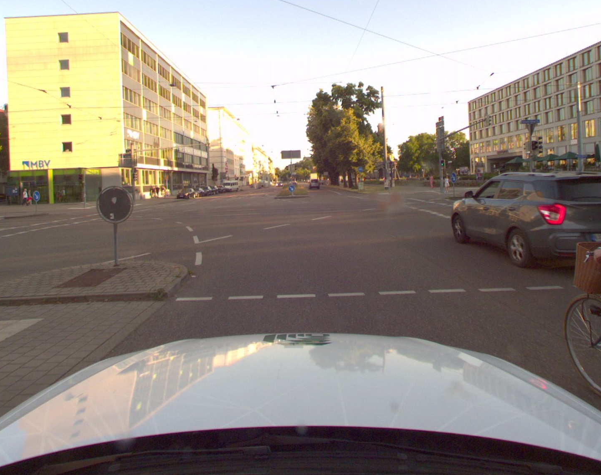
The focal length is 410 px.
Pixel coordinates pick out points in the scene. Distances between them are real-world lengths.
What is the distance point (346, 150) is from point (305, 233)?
44.6 metres

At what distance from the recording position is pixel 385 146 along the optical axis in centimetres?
4726

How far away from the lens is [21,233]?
587 inches

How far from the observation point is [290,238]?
11.0 meters

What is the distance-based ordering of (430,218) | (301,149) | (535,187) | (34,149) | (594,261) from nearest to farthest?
(594,261)
(535,187)
(430,218)
(301,149)
(34,149)

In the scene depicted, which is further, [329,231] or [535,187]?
[329,231]

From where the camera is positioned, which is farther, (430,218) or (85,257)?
(430,218)

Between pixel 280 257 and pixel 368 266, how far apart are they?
190cm

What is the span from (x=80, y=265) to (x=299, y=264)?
14.9 feet

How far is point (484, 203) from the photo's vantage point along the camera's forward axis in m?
8.35

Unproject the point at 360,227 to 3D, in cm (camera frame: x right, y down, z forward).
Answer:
(190, -35, 1289)

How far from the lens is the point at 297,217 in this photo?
16542 millimetres

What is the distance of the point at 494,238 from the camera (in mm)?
8044

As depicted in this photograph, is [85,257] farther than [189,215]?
No

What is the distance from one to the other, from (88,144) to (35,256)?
1720 inches

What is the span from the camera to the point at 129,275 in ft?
22.0

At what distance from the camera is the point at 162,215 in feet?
70.6

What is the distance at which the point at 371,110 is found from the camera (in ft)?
201

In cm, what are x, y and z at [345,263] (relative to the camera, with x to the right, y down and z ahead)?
(84, 45, 767)

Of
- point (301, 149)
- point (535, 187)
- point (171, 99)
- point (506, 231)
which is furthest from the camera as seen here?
point (171, 99)

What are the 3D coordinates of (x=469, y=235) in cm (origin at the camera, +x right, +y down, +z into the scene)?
(376, -7, 921)

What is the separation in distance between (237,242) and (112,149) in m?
43.8

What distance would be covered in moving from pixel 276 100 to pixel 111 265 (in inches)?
526
